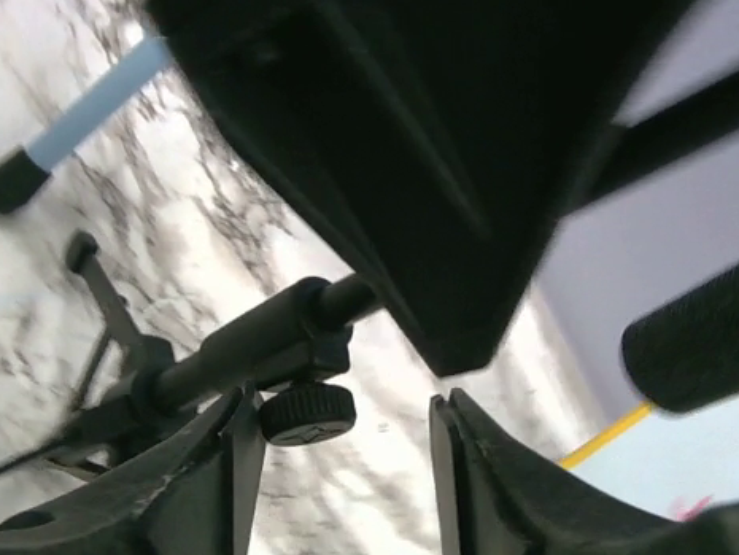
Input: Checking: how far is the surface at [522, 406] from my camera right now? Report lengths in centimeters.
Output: 52.2
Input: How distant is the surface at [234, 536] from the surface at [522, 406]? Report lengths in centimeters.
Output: 43.9
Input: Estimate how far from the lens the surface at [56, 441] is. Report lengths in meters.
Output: 0.179
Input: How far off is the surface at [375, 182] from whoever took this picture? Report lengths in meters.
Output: 0.102
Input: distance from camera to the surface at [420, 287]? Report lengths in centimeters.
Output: 11.4
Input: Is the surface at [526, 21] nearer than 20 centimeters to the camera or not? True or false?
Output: True
